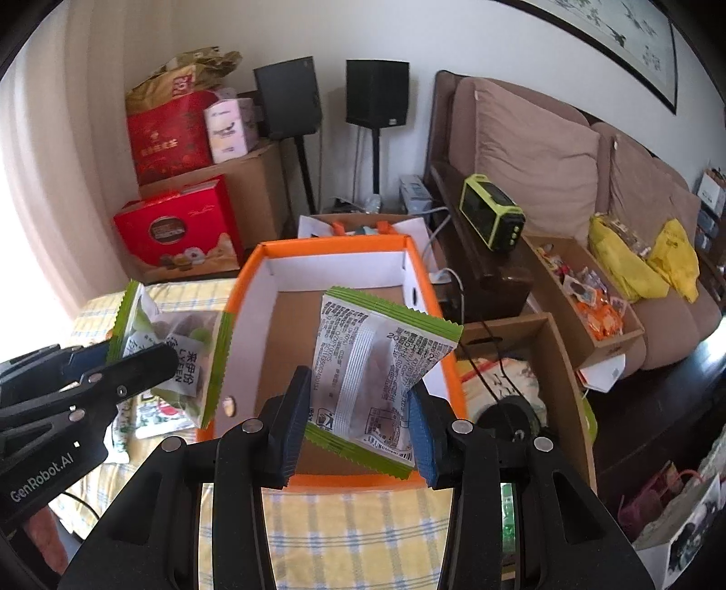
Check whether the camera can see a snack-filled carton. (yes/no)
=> yes
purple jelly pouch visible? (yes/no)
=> no
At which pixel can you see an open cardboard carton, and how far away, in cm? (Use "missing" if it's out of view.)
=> (x=522, y=363), 40.8 cm
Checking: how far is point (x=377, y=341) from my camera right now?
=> 11.1 cm
